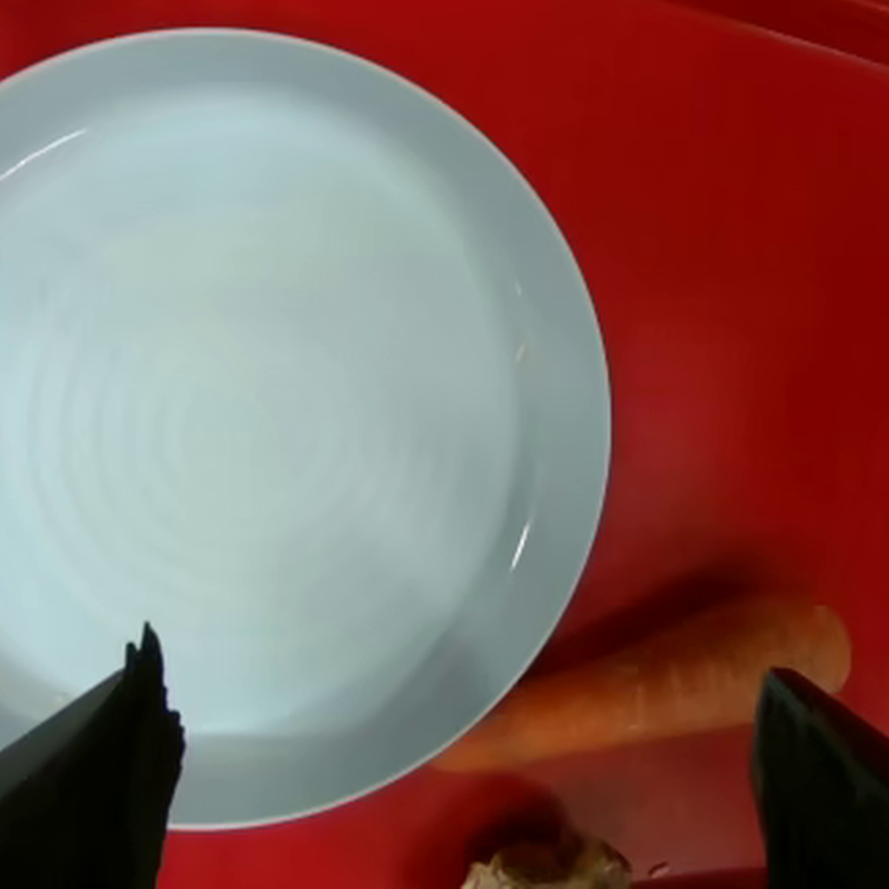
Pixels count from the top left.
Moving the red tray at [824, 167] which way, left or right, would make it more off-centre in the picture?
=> Right
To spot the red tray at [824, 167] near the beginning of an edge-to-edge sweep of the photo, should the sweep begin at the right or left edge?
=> Right
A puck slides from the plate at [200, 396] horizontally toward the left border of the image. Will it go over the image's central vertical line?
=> No
